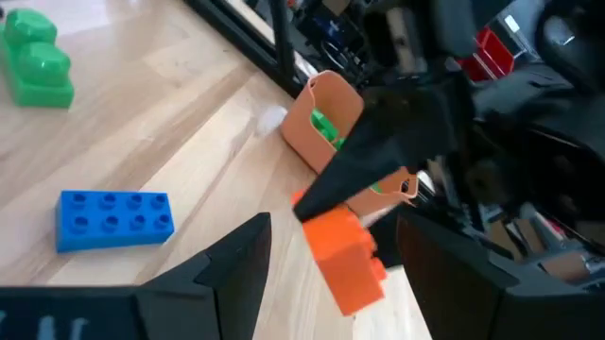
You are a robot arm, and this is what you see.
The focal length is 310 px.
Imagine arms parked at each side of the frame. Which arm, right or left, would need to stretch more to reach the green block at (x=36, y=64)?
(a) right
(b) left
a
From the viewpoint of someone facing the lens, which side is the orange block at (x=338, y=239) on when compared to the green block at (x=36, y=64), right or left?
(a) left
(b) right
a
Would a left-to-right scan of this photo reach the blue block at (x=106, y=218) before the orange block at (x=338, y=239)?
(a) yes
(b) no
a
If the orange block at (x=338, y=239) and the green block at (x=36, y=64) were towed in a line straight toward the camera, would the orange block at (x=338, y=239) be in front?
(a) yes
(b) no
a
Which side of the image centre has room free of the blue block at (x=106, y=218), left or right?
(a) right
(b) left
a
